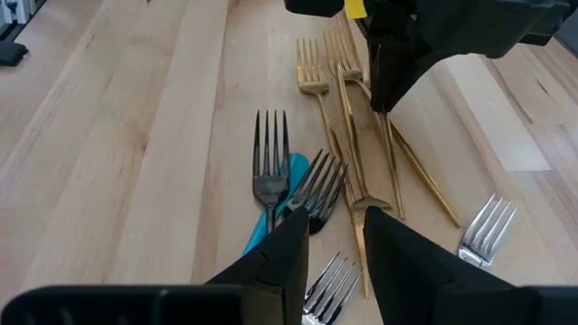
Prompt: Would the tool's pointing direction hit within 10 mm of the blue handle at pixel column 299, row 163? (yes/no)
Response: No

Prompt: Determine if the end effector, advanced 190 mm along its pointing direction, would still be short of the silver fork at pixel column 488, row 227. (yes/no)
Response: No

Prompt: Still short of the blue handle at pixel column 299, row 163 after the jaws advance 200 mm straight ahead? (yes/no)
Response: No

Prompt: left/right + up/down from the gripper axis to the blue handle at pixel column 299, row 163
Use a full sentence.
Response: To line the gripper up with the blue handle at pixel column 299, row 163 in its own frame, it should move 19 mm to the left and 25 mm down.

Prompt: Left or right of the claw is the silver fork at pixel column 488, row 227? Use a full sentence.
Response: In this image, the silver fork at pixel column 488, row 227 sits on the gripper's right.

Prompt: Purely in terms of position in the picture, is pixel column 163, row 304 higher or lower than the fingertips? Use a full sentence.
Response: In the picture, pixel column 163, row 304 appears lower than the fingertips.

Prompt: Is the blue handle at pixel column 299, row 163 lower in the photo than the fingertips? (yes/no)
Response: No.

